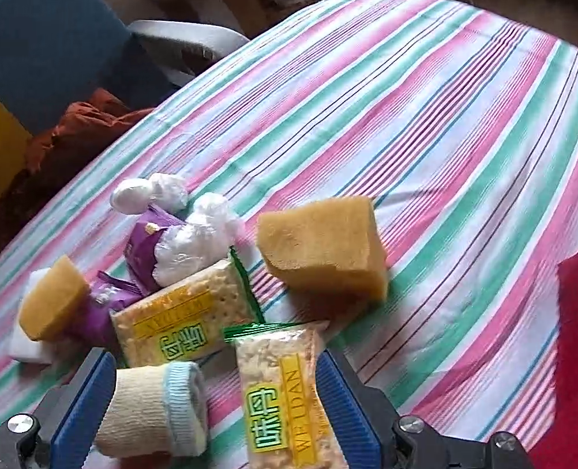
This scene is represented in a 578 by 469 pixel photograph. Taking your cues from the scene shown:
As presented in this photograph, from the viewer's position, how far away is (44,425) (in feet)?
0.20

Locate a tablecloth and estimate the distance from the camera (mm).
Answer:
(453, 113), 290 mm

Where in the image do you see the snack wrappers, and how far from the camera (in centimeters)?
(144, 243), 25.3 centimeters

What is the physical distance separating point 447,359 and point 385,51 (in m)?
0.34

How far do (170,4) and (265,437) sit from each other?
4.178 feet

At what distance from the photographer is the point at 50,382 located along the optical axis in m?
0.23

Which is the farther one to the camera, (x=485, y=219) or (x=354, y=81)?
(x=354, y=81)

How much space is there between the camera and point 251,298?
0.730 feet

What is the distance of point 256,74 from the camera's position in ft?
1.35

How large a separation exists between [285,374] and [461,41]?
0.42 meters

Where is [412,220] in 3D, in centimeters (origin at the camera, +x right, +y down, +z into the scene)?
(8.9, -1.1, 24.4)

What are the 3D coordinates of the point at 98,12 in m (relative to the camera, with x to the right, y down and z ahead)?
(-0.428, -0.563, 0.657)

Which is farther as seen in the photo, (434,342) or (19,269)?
(19,269)

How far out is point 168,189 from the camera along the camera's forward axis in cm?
29.1

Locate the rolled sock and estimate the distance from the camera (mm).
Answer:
(153, 410), 167 mm

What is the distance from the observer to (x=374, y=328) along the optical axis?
0.21 m

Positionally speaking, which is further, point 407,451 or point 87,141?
point 87,141

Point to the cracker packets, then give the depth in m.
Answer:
[294,421], 0.164 m

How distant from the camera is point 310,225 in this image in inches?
7.63

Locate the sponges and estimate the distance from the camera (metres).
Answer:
[323,249], 0.187 metres

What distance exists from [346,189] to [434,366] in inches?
5.75

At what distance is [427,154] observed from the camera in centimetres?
27.3
